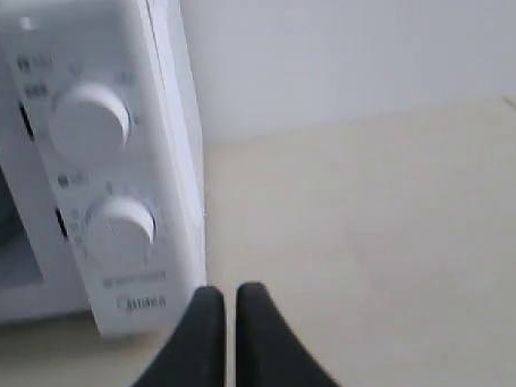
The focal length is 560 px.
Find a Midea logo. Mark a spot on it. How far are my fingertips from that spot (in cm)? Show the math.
Where the fingertips would meet: at (235, 331), depth ≈ 12.0 cm
Midea logo: at (128, 305), depth ≈ 40.8 cm
Ahead = object depth - fingertip depth = 40.8 - 12.0 = 28.8 cm
Right of the fingertips ≈ -7.4 cm
Down from the fingertips ≈ 6.2 cm
Distance = sqrt(ahead^2 + right^2 + down^2) = sqrt(28.8^2 + (-7.4)^2 + 6.2^2) = 30.4 cm
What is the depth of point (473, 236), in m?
0.489
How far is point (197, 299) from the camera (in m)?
0.106
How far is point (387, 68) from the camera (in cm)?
66.7
